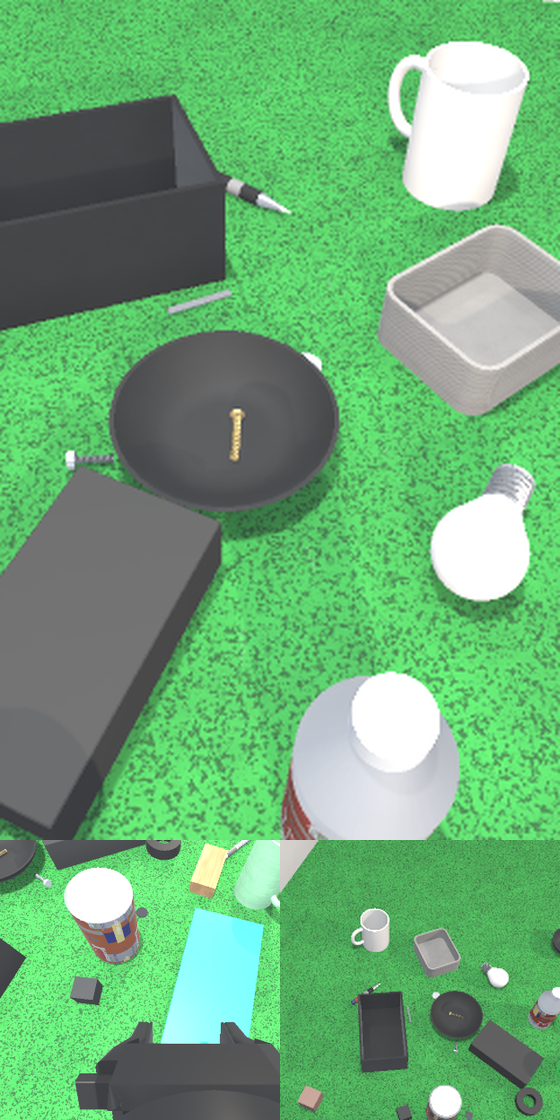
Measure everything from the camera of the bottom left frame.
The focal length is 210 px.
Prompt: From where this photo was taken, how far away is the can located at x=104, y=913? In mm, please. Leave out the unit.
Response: 229

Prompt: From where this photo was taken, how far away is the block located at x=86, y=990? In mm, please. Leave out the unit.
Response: 287

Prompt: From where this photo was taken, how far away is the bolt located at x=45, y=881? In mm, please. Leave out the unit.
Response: 379

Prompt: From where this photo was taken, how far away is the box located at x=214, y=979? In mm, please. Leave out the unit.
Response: 257

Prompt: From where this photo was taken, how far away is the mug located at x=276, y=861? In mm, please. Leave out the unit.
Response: 260

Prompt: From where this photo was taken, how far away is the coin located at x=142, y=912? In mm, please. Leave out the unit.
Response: 357

